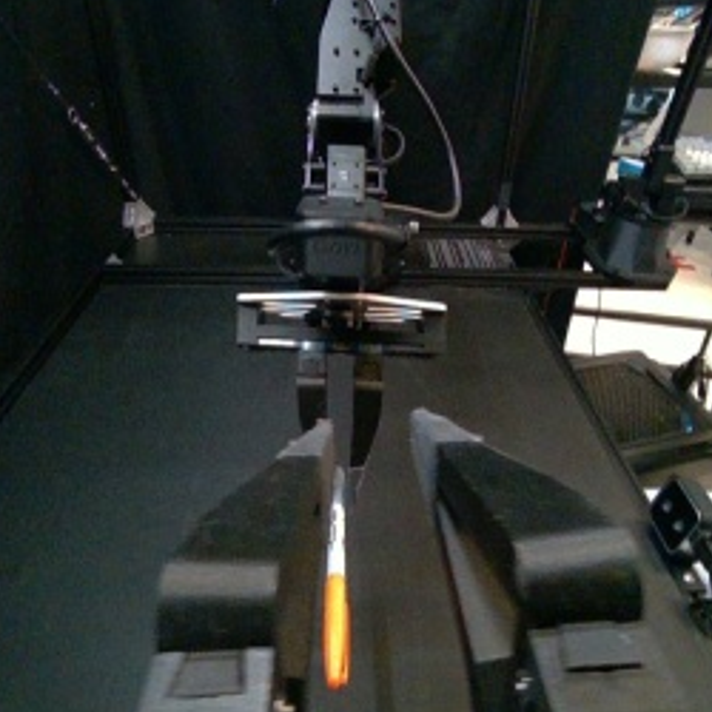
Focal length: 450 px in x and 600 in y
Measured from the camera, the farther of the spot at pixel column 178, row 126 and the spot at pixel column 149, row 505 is the spot at pixel column 178, row 126.
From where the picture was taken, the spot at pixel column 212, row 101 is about 869 mm away.
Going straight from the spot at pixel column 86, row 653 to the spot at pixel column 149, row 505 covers 119 mm.
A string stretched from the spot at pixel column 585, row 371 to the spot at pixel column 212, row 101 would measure 862 mm.
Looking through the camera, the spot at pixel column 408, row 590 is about 403 mm away.
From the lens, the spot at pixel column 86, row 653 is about 355 mm away.
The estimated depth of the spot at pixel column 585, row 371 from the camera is 933 mm.
